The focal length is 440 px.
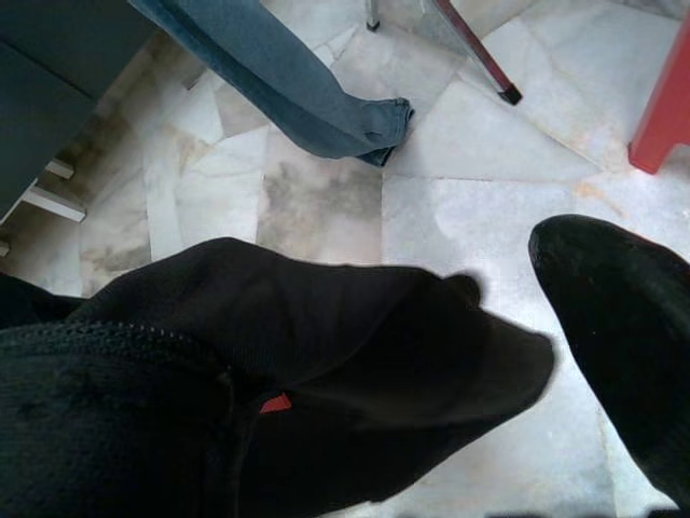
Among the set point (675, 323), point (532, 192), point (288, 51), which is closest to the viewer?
point (675, 323)

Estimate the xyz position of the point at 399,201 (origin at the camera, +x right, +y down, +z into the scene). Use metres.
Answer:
(0.092, -0.090, 0.754)

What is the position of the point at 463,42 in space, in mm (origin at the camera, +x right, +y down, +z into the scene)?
(172, -312, 639)

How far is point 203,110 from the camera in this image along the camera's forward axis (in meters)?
1.088

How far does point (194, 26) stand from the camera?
418mm

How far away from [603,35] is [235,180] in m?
0.726

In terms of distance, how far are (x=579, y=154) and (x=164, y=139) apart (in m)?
0.974

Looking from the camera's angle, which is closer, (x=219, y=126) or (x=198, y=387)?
(x=198, y=387)

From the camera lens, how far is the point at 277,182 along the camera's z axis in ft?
2.964

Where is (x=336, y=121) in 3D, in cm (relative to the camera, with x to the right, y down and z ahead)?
(-1.3, -17.4, 57.1)

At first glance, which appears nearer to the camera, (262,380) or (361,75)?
(262,380)

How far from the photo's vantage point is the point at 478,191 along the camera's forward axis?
26.97 inches

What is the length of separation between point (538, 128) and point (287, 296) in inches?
26.79

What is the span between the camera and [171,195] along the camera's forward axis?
105.1cm

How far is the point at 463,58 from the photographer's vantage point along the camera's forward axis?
75.9 cm

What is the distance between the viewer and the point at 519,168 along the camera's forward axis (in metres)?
0.660

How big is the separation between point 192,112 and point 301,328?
1.157 meters

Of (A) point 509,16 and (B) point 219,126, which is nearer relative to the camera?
(A) point 509,16

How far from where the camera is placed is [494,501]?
567mm

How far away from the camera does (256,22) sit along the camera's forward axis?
451mm

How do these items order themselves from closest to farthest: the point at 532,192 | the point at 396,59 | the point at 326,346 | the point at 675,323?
the point at 675,323 → the point at 326,346 → the point at 532,192 → the point at 396,59

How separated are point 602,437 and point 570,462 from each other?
0.162 ft
